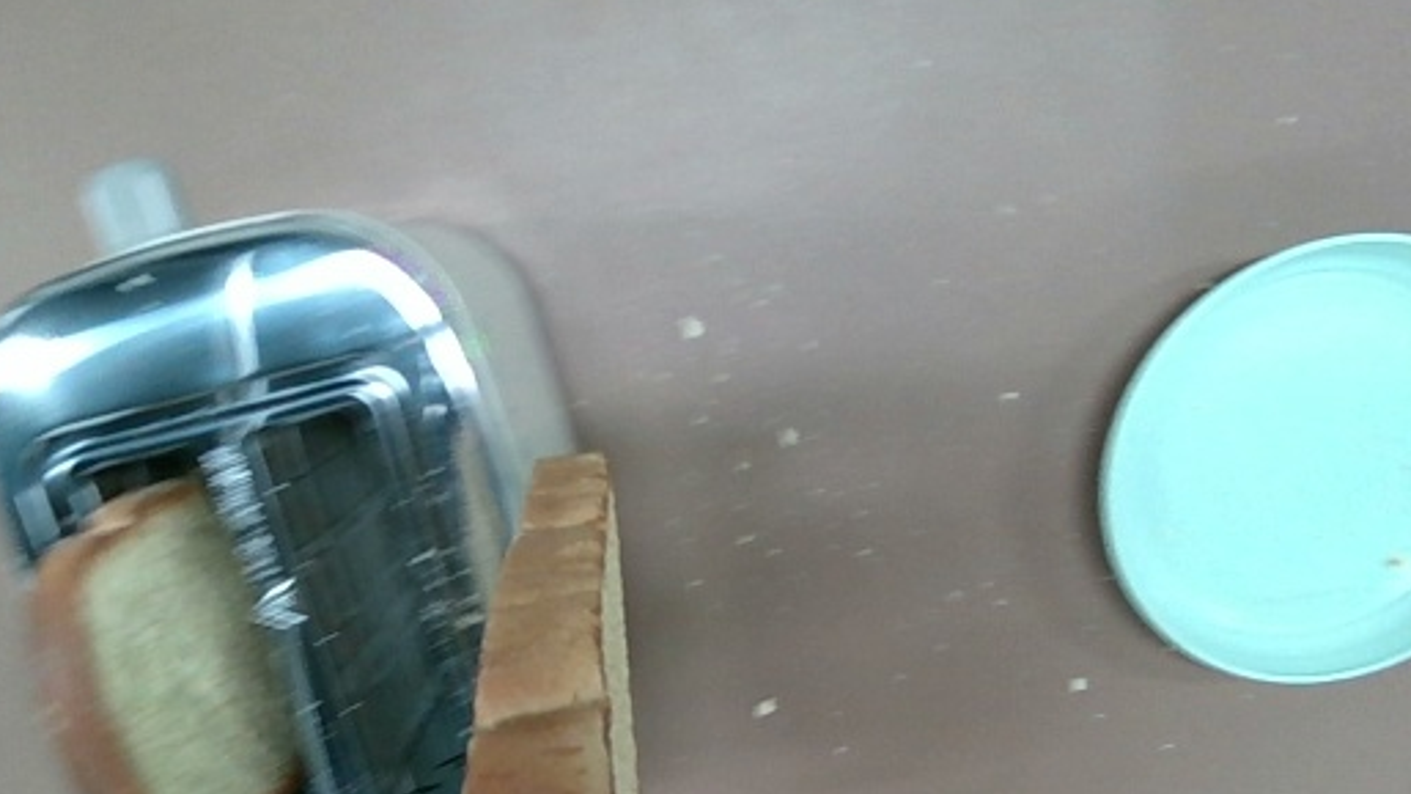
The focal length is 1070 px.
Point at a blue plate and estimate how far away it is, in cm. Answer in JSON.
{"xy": [1299, 460], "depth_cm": 47.3}
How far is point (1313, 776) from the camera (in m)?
0.52
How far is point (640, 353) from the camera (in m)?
0.47
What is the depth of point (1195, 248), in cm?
45.5
